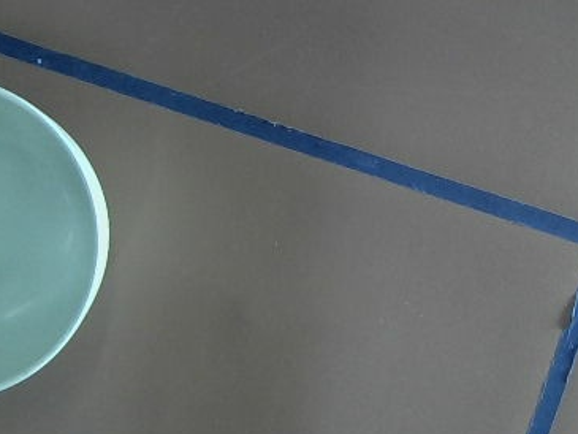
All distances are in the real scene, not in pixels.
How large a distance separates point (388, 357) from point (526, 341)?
67 mm

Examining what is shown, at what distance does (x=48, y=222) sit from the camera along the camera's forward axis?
0.368 meters

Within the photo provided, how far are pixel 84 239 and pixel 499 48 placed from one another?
0.220 m

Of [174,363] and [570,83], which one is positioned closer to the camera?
[570,83]

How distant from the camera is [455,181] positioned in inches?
13.70

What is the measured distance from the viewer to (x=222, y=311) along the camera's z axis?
36.7cm

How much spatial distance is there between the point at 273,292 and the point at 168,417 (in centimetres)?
8.1

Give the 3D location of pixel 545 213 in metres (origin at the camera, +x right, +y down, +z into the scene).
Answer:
(0.123, -0.002, 0.345)

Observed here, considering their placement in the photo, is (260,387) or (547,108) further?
(260,387)

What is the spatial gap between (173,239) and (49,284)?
63mm

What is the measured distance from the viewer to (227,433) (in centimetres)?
37.2

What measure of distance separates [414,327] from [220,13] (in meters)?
0.179

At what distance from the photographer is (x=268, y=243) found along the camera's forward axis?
0.361 metres

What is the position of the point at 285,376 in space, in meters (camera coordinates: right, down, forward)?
(-0.001, 0.078, 0.366)

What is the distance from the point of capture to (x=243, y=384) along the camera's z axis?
1.210 ft

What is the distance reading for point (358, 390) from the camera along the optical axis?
363mm

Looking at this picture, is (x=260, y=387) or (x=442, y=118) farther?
(x=260, y=387)

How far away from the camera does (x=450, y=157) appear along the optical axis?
0.347 meters

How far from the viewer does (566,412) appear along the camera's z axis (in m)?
0.353

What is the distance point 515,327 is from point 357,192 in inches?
3.98

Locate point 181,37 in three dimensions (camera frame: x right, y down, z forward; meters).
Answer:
(-0.052, -0.087, 0.356)
